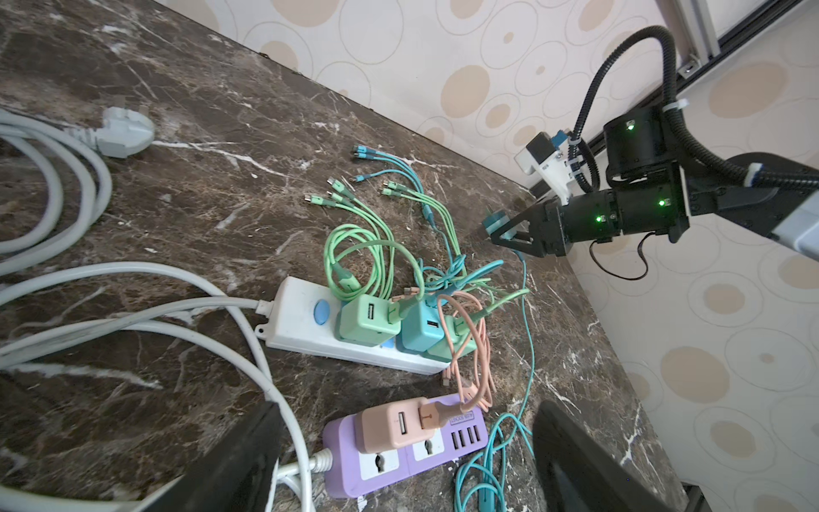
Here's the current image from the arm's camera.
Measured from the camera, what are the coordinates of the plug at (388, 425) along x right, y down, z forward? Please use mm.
-11, 104, 188
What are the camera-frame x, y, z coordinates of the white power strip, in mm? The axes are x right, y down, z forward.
-88, 56, 226
